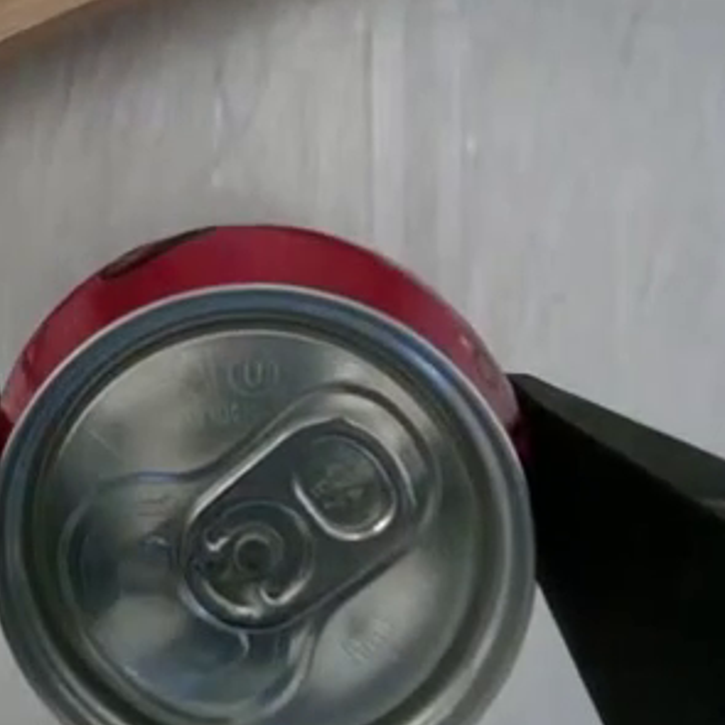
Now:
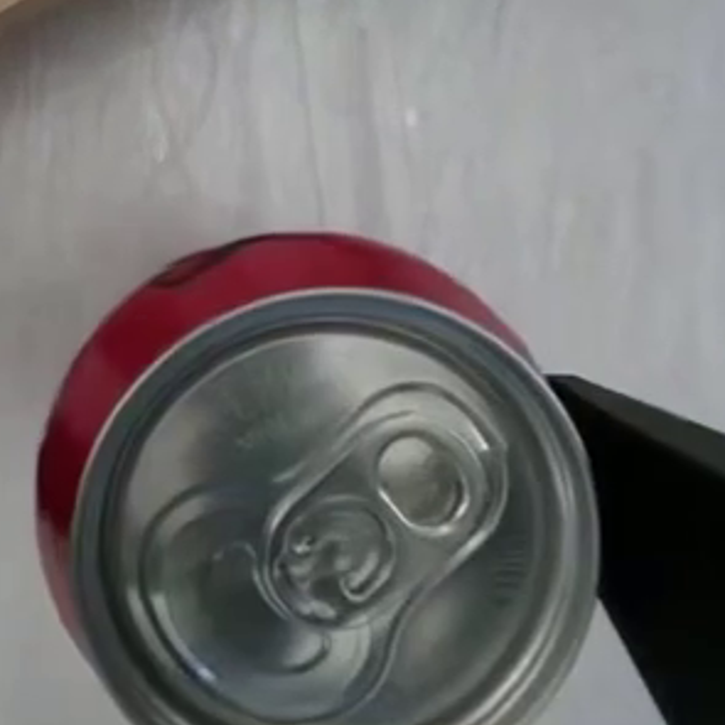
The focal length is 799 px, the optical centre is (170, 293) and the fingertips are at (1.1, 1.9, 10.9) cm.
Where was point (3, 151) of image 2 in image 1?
[114, 115]
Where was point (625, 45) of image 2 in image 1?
out of view
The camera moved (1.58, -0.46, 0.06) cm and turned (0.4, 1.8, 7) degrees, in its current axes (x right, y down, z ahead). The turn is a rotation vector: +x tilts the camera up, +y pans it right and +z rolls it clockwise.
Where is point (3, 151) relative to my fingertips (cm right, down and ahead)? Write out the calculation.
Same point in image 1: (114, 115)
Lens distortion: small
Without the rotation = (114, 115) rotated by (-0.4, -1.8, -7) degrees = (68, 130)
Disparity in x = 68 - 3 = 65 px
Pixels from centre = 68 - 170 = -102 px
Depth = (focal length × move right - pixels from centre × move ahead) / disparity = (799 × 1.58 - (-102) × 0.06) / 65 = (1262.42 - (-6.12)) / 65 = 1268.54 / 65 = 19.5 cm
Right of the camera = (x - centre x) × depth / focal length = (3 - 170) × 19.5 / 799 = -4.1 cm
Down from the camera = (y - centre y) × depth / focal length = (151 - 293) × 19.5 / 799 = -3.5 cm
Offset = (right, down, depth) - fingertips = (-4.1, -3.5, 19.5) - (1.1, 1.9, 10.9) = (-5.2, -5.4, 8.6) cm
Between the fingers? no
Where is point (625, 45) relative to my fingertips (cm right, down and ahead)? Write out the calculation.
Same point in image 1: out of view, so can't triangulate
Depth ≈ 19.9 cm
Right of the camera ≈ 11.5 cm
Down from the camera ≈ -6.2 cm
Offset = (right, down, depth) - fingertips = (11.5, -6.2, 19.9) - (1.1, 1.9, 10.9) = (10.4, -8.1, 9.0) cm
Between the fingers? no
